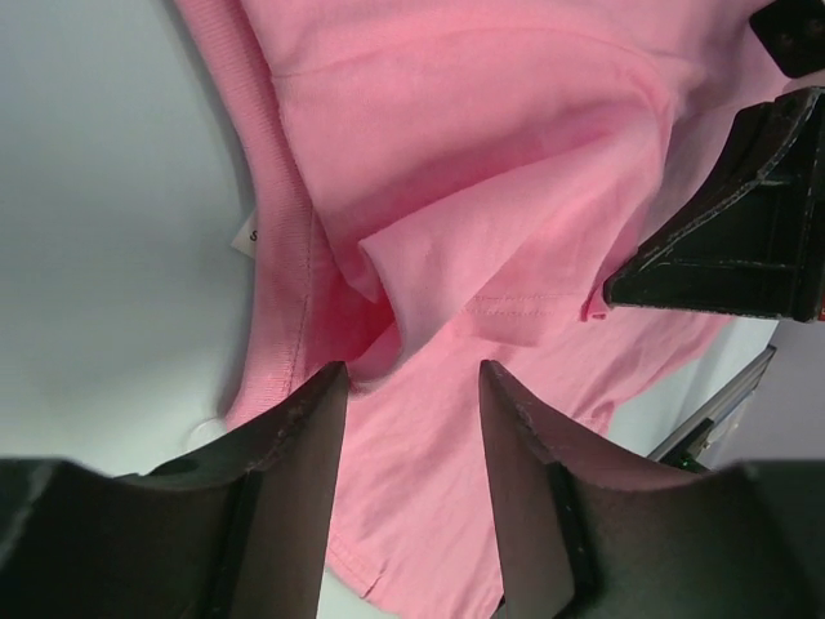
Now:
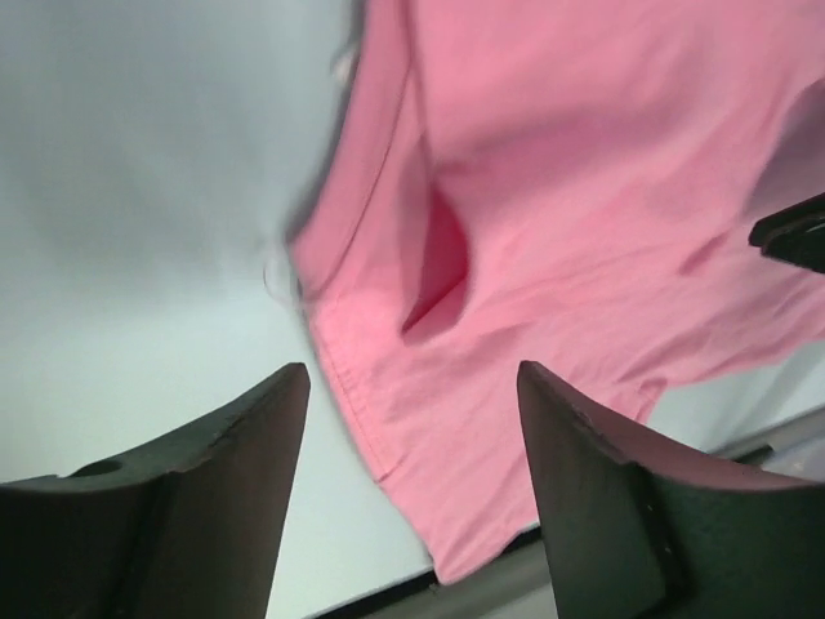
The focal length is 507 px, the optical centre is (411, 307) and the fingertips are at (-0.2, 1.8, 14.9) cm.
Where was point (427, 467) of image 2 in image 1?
[410, 563]
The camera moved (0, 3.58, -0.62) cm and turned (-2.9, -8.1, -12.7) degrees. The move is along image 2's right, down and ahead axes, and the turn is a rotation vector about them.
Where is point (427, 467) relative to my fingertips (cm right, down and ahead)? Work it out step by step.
Match in image 1: (410, 563)
Lens distortion: small
With the camera's turn undone = (410, 563) rotated by (2.9, 8.1, 12.7) degrees = (428, 534)
Parallax in y = 534 - 467 = 67 px
Pixels from centre = 534 - 307 = 227 px
Depth = (focal length × move down - pixels from centre × move ahead) / parallax = (507 × 3.58 - 227 × (-0.62)) / 67 = (1815.06 - (-140.74)) / 67 = 1955.8 / 67 = 29.2 cm
Right of the camera = (x - centre x) × depth / focal length = (427 - 411) × 29.2 / 507 = 0.9 cm
Down from the camera = (y - centre y) × depth / focal length = (467 - 307) × 29.2 / 507 = 9.2 cm
Offset = (right, down, depth) - fingertips = (0.9, 9.2, 29.2) - (-0.2, 1.8, 14.9) = (1.1, 7.4, 14.3) cm
Would the fingertips close on that exact spot? no
